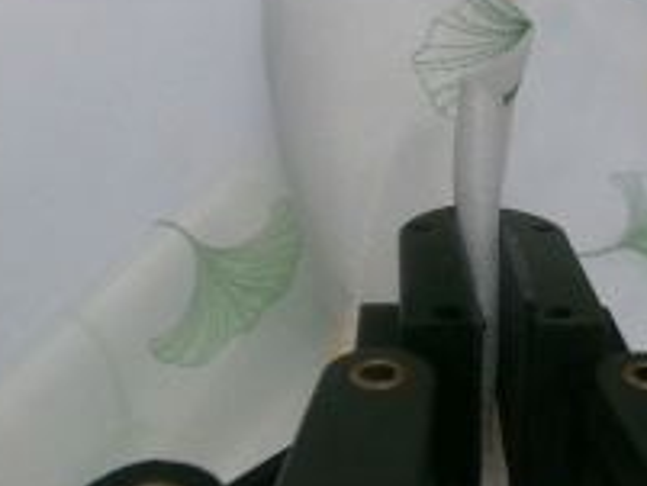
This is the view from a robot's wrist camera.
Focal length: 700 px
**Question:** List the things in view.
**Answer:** black gripper, white fabric with green leaf print

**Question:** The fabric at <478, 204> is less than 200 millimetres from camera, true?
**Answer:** Yes.

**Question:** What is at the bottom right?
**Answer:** a black gripper

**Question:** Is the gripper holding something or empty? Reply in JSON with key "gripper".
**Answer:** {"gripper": "holding something"}

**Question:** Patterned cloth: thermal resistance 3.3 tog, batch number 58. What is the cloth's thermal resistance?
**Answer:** 3.3 tog

